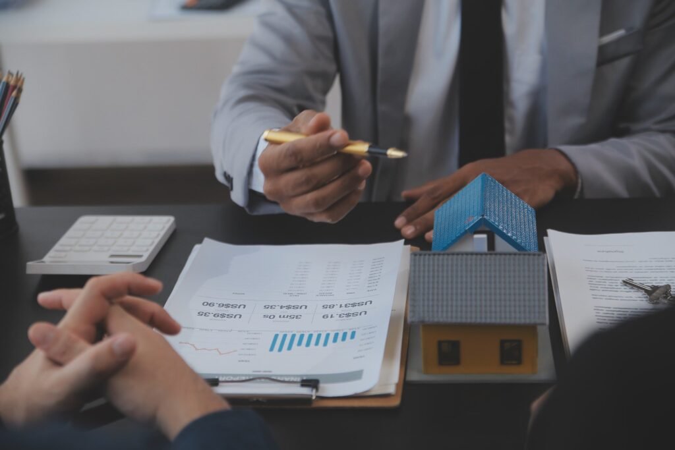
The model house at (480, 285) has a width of 118 mm.
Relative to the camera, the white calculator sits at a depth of 1201 mm.
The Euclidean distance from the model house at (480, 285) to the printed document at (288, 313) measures 195 mm.
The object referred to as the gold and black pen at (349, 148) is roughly 149 mm long.
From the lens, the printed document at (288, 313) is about 1040 mm away.
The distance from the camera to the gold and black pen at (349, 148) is 1136 mm.
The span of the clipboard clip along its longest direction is 96 mm.
